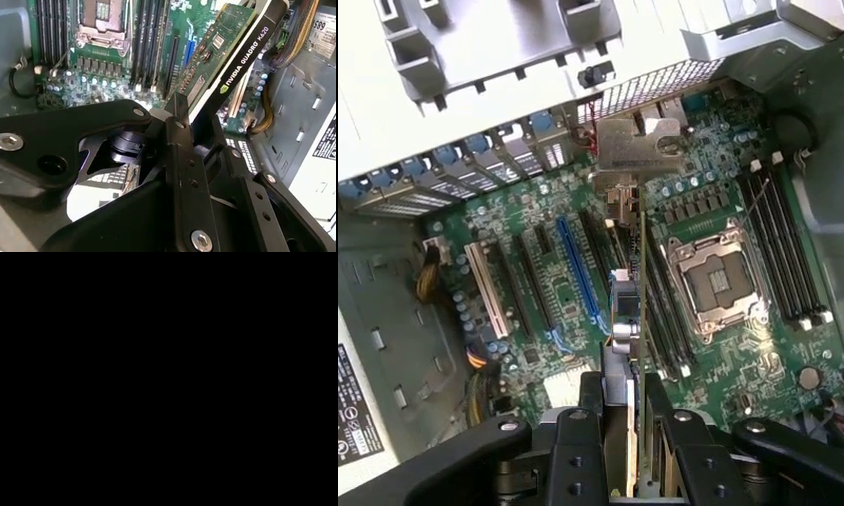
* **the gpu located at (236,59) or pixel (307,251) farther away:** the gpu located at (236,59)
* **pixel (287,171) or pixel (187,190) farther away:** pixel (287,171)
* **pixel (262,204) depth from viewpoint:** 8.4 cm
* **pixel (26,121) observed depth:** 7.9 cm
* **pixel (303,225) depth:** 8.8 cm
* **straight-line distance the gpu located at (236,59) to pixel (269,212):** 7.3 cm
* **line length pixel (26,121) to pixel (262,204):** 7.8 cm
